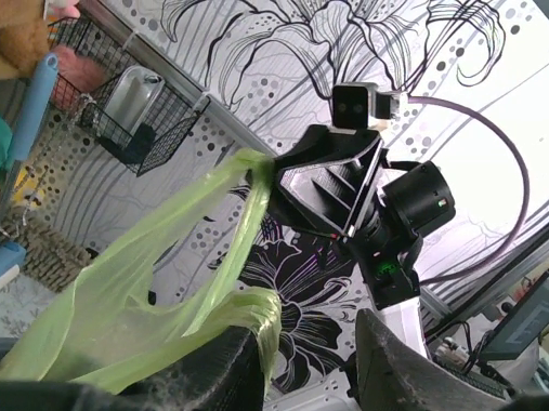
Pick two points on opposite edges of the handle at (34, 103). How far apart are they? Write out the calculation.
Physical span ≈ 15.9 cm
Edges: (15, 160), (52, 53)
Span in pixels = sqrt((52 - 15)^2 + (160 - 53)^2) = 113 px
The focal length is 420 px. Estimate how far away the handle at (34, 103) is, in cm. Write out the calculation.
Depth = focal length * physical span / span in pixels = 420 * 15.9 / 113 = 59.1 cm
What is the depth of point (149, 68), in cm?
76.9
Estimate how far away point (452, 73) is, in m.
0.748
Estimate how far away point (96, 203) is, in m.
0.928
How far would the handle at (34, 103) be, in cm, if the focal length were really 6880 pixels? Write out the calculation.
Depth = focal length * physical span / span in pixels = 6880 * 15.9 / 113 = 968.1 cm
